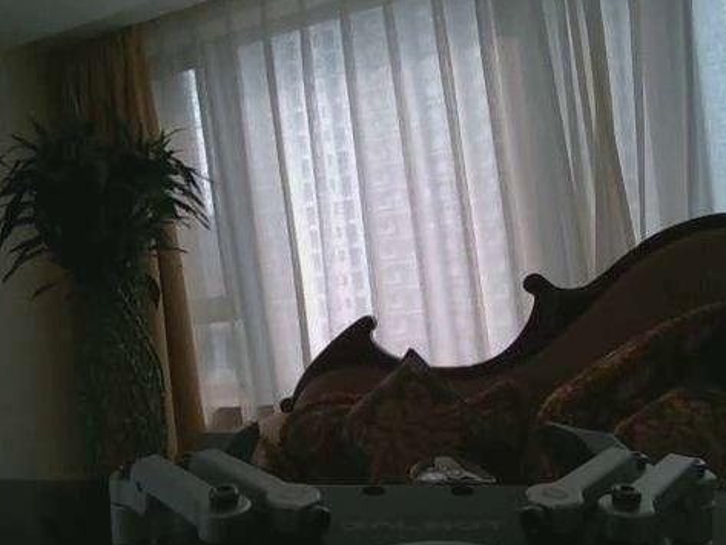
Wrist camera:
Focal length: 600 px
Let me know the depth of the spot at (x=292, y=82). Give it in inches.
Roughly 104.9 inches.

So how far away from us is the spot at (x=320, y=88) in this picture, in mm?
That's 2618 millimeters.

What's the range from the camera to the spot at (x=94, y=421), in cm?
It's roughly 209.9 centimeters from the lens.

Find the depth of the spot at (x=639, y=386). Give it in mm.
Approximately 1405 millimeters.

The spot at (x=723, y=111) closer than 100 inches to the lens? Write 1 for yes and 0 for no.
1

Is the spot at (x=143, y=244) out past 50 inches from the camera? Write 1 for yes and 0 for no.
1

